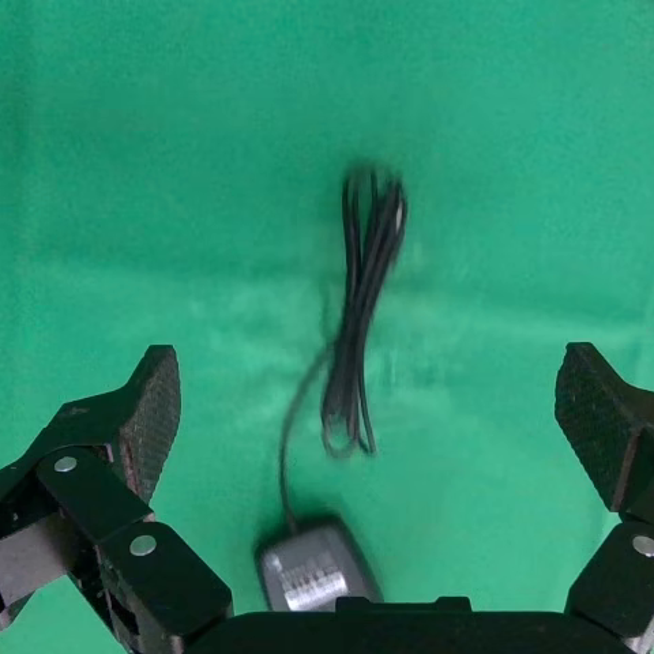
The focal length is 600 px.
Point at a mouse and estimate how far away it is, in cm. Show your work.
Position in the image: (316, 568)
Edge pixels: (263, 587), (361, 559)
Size in pixels = √((361 - 263)² + (587 - 559)²) = 102 px
True size ≈ 5.0 cm
Distance from the camera = focal length × true size / size in pixels = 600 × 5.0 / 102 = 29.4 cm
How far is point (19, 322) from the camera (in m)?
0.269
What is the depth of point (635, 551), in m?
0.079
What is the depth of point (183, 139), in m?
0.269
